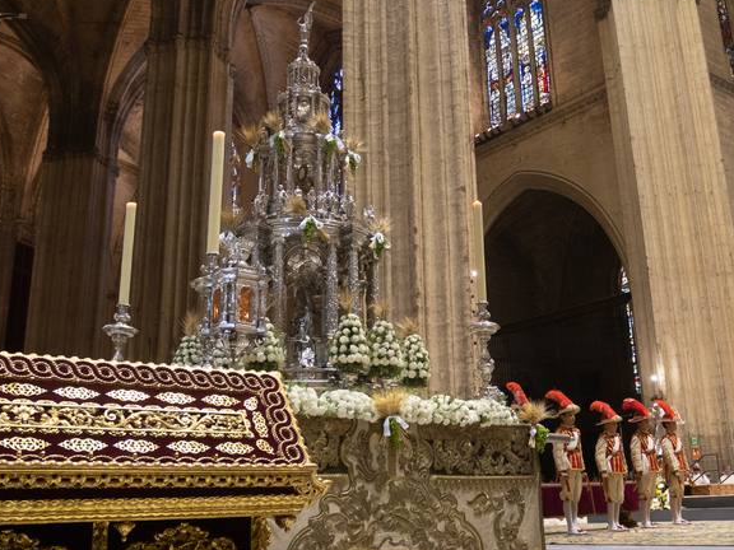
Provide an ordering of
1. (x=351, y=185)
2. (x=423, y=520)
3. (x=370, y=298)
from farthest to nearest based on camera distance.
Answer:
1. (x=351, y=185)
2. (x=370, y=298)
3. (x=423, y=520)

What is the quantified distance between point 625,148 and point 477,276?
8.59 meters

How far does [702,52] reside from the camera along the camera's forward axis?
1337 centimetres

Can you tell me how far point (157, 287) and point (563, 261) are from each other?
413 inches

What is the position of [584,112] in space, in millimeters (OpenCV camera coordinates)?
(4473, -3336, 16012)

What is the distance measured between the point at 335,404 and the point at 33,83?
19635mm

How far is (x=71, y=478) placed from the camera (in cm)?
214

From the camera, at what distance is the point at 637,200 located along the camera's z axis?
13.3 m

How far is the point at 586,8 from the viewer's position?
16.4 metres

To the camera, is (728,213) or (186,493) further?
(728,213)

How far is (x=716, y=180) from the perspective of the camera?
1287 cm

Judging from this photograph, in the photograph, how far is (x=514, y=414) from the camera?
15.7ft

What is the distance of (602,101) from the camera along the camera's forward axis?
15599 mm

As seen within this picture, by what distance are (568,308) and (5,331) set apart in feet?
43.0

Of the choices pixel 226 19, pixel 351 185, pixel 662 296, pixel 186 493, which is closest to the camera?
pixel 186 493

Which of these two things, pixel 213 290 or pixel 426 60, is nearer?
pixel 213 290

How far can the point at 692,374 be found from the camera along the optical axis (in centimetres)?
1219

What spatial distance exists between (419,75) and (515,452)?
529 centimetres

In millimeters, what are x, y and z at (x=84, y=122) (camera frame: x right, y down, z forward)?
(-6003, -3294, 17440)

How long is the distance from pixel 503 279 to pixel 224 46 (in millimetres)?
9093

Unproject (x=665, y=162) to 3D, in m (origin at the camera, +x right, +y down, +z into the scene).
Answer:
(5.01, -1.89, 13.03)

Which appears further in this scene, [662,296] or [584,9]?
[584,9]

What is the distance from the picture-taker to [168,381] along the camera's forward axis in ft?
8.82
